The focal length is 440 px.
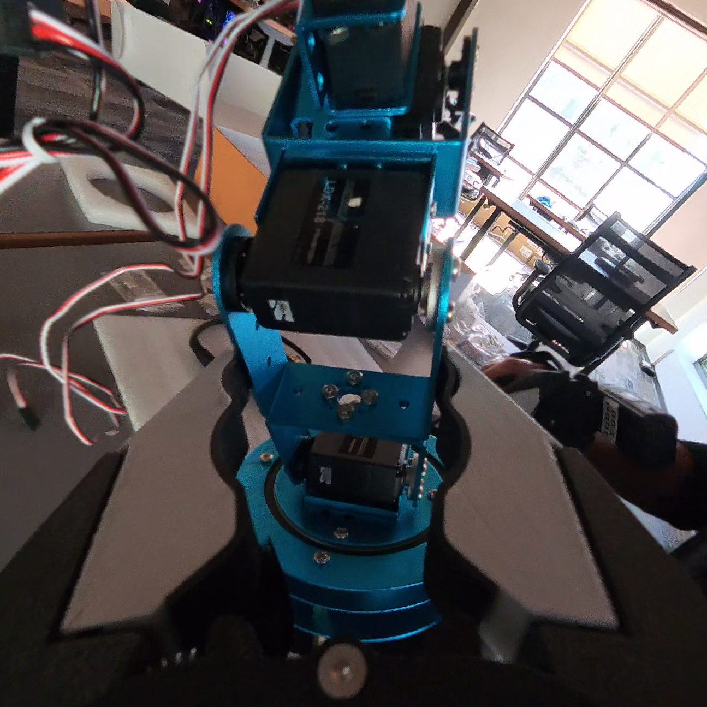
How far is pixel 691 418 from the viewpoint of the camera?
11.232 ft

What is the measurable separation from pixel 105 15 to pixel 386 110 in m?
1.231

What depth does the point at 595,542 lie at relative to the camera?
7.0cm

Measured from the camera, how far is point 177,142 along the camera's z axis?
272.5 centimetres

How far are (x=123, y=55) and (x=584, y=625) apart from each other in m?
0.860

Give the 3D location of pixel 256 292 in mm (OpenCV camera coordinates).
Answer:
(-22, -13, 100)

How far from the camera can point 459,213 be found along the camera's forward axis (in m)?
4.044

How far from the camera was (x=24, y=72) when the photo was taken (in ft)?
7.295

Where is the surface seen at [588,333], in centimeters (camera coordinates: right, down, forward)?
(121.9, -9.2, 230.8)

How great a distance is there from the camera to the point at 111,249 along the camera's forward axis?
1.383 ft

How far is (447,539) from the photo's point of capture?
0.230 feet

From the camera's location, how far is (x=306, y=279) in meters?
0.099

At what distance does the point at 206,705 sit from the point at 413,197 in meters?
0.104

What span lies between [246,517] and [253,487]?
4.77 inches

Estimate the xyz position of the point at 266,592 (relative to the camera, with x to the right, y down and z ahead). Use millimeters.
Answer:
(-33, 90, 159)

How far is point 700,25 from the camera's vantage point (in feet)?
15.836
